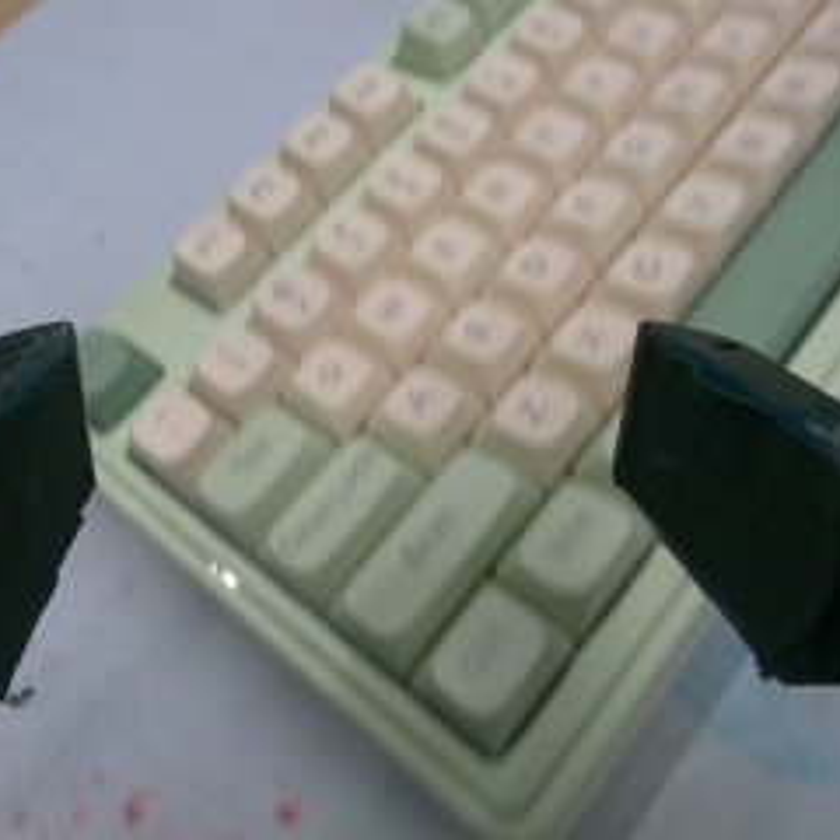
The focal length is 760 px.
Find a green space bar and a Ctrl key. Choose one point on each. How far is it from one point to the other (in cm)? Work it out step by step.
Green space bar: at (785, 271), depth: about 13.8 cm
Ctrl key: at (502, 652), depth: about 11.8 cm
Difference in the image plane: about 8.5 cm
Depth difference = 13.8 - 11.8 = 2.0 cm
Straight-line distance = sqrt(difference in the image plane^2 + depth difference^2) = sqrt(8.5^2 + 2.0^2) = 8.7 cm
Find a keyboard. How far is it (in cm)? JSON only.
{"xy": [586, 166], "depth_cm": 16.8}
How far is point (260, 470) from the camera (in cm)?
14.5
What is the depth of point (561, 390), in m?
0.137
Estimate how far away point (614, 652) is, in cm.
11.9
